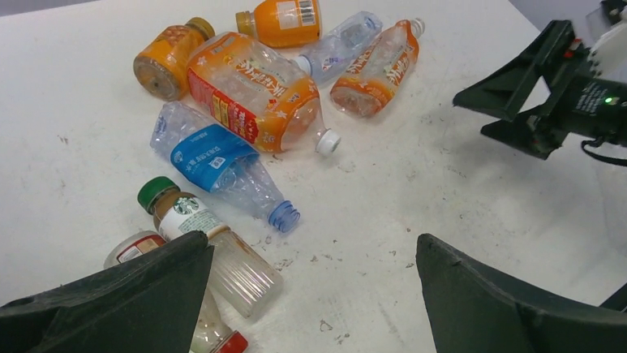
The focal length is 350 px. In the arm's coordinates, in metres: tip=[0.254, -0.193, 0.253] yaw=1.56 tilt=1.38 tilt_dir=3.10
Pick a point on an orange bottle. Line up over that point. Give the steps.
Orange bottle: at (283, 22)
Spot straight below the gripper: (276, 323)
Error right in the picture ≈ -0.024 m
Error up in the picture ≈ 0.383 m
Picture right, in the arm's axes = (cos(yaw), sin(yaw)) = (cos(1.56), sin(1.56)) = (0.011, 1.000)
Picture up, in the arm's axes = (-sin(yaw), cos(yaw)) = (-1.000, 0.011)
Move = error right × picture right + error up × picture up = -0.024 × (0.011, 1.000) + 0.383 × (-1.000, 0.011) = (-0.383, -0.020) m
New position = tip + move = (0.254, -0.193) + (-0.383, -0.020) = (-0.129, -0.213) m
Distance to move = √((-0.383)² + (-0.020)²) = 0.384 m
Already lined up (within 0.02 m)? 0.384 ≥ 0.02, so no
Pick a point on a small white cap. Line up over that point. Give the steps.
Small white cap: at (331, 138)
Spot straight below the gripper: (276, 323)
Error right in the picture ≈ 0.045 m
Error up in the picture ≈ 0.199 m
Picture right, in the arm's axes = (cos(yaw), sin(yaw)) = (cos(1.56), sin(1.56)) = (0.011, 1.000)
Picture up, in the arm's axes = (-sin(yaw), cos(yaw)) = (-1.000, 0.011)
Move = error right × picture right + error up × picture up = 0.045 × (0.011, 1.000) + 0.199 × (-1.000, 0.011) = (-0.199, 0.047) m
New position = tip + move = (0.254, -0.193) + (-0.199, 0.047) = (0.055, -0.146) m
Distance to move = √((-0.199)² + 0.047²) = 0.204 m
Already lined up (within 0.02 m)? 0.204 ≥ 0.02, so no
